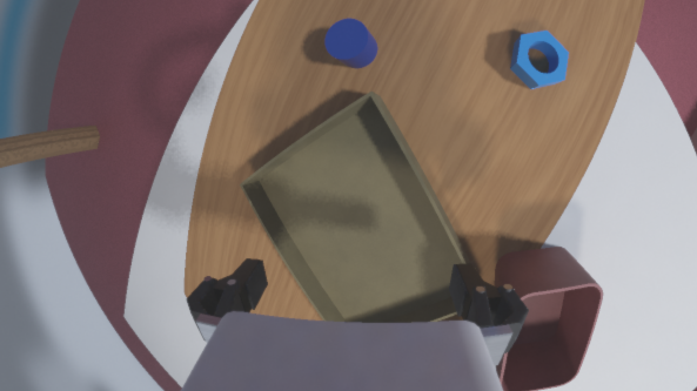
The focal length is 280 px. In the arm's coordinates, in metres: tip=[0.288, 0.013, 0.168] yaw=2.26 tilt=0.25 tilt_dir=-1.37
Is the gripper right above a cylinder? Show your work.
Cylinder: at (350, 44)
Spot straight below the gripper: (384, 230)
Gap right in the image ≈ -0.021 m
Gap up in the image ≈ 0.141 m
Image right, in the arm's axes = (cos(yaw), sin(yaw)) = (cos(2.26), sin(2.26)) = (-0.636, 0.772)
Image up, in the arm's axes = (-sin(yaw), cos(yaw)) = (-0.772, -0.636)
Move = gap right × image right + gap up × image up = -0.021 × (-0.636, 0.772) + 0.141 × (-0.772, -0.636) = (-0.095, -0.106) m
Target = tip + move = (0.288, 0.013) + (-0.095, -0.106) = (0.193, -0.093) m
Length of the move = √((-0.095)² + (-0.106)²) = 0.142 m
Lined up (within 0.02 m)? 0.142 ≥ 0.02, so no
